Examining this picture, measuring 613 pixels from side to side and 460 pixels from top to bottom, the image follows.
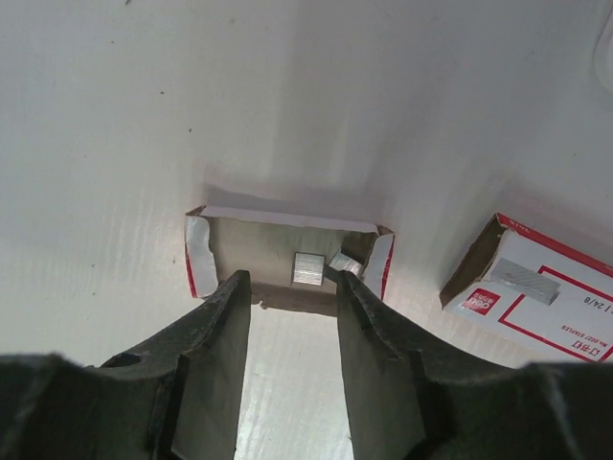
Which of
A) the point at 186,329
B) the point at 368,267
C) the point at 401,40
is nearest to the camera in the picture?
the point at 186,329

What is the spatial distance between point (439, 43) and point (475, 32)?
1.2 cm

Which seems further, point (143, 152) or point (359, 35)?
point (143, 152)

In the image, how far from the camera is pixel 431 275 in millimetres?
163

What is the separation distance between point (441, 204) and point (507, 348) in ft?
0.23

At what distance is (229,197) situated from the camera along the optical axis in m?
0.16

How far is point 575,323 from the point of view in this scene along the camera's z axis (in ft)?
0.49

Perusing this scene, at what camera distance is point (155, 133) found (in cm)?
15.4

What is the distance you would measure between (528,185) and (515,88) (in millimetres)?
34

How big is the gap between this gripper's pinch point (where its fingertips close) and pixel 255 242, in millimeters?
23

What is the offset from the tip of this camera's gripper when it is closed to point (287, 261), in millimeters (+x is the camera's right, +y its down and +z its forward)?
(-2, -5, 14)

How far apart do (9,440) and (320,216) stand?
0.13 metres

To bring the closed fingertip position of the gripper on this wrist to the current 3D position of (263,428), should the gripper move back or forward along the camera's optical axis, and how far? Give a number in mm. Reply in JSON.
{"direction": "forward", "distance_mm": 49}

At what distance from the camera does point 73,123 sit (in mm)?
155

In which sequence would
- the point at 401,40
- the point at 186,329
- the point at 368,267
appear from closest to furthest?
the point at 186,329, the point at 401,40, the point at 368,267

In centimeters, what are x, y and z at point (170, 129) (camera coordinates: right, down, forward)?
(-5.1, -3.7, 15.3)

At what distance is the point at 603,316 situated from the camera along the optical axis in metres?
0.15

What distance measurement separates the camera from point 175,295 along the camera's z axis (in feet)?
0.58

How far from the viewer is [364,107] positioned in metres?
0.14

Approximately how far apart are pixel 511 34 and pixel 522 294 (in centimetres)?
8.7

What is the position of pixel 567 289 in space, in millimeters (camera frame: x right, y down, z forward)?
(91, 21, 144)

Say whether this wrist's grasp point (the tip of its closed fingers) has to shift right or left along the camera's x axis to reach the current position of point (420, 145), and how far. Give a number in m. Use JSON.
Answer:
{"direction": "right", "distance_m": 0.045}

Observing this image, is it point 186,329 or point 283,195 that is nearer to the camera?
point 186,329

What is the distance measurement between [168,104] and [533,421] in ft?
0.49

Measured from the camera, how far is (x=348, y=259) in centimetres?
15.7

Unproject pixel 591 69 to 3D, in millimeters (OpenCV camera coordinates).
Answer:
(91, -51, 133)
